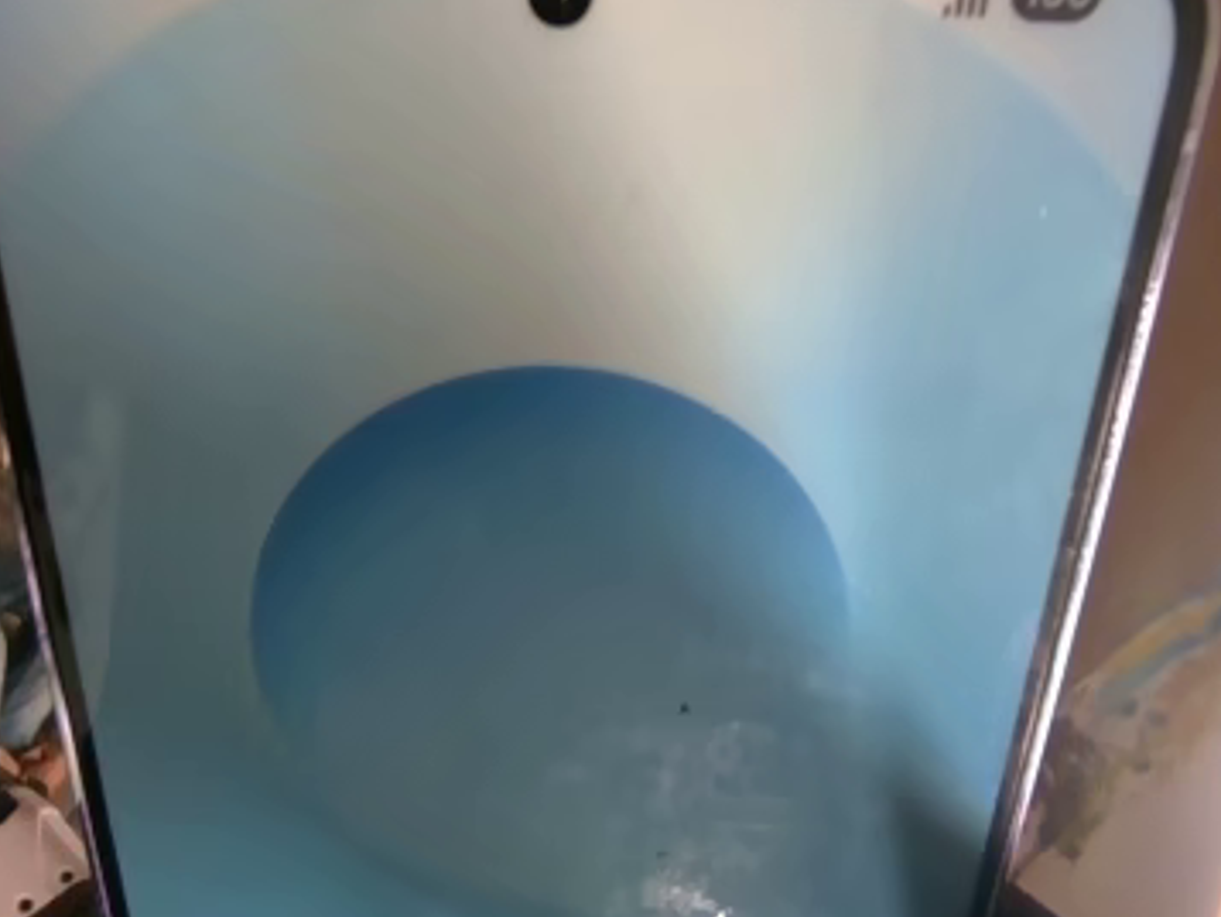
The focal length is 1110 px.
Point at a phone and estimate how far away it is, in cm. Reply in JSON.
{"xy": [566, 261], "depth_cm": 6.6}
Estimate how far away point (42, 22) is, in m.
0.06
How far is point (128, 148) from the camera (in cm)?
6.3
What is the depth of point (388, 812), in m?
0.08
